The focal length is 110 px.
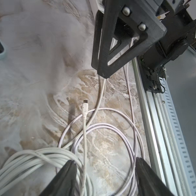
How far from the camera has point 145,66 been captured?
1.132 feet

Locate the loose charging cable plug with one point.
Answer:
[85,106]

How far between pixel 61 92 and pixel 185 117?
15.84 inches

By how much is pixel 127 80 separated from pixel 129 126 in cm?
12.2

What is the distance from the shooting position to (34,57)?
0.224 meters

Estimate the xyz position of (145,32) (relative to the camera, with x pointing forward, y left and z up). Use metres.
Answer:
(0.111, -0.049, 0.063)

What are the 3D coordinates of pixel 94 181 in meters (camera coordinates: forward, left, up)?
(0.175, 0.005, -0.127)

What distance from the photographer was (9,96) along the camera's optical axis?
0.180m

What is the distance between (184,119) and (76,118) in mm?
365

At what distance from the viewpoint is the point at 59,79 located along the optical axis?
0.739ft

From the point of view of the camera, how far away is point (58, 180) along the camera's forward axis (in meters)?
0.070

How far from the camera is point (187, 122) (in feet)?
1.143

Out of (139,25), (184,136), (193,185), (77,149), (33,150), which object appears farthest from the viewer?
(184,136)

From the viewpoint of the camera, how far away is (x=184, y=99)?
15.80 inches

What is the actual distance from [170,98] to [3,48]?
1.465 ft

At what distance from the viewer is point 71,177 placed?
3.26 inches

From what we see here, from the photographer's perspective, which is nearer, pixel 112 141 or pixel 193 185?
pixel 112 141

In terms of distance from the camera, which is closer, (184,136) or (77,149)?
(77,149)
